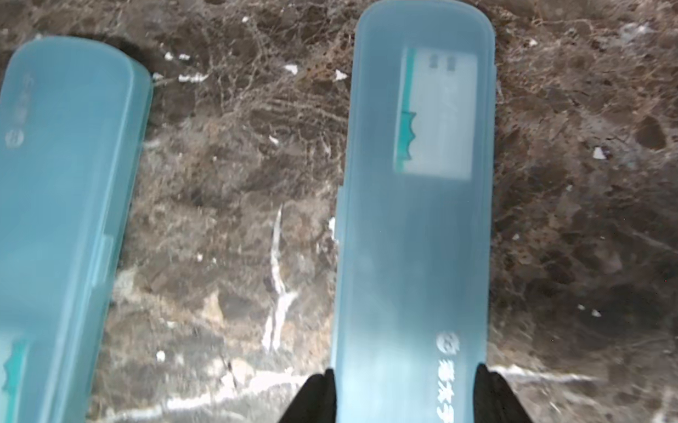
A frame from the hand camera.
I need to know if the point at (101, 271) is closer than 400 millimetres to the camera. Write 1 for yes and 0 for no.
1
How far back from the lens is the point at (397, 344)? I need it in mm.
It's 186 millimetres away.
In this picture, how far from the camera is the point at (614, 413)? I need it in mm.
Depth: 175 millimetres.
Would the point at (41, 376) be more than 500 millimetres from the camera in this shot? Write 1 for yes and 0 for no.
0
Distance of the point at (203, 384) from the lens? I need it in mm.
I'd estimate 224 millimetres.
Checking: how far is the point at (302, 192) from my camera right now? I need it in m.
That's 0.212 metres.
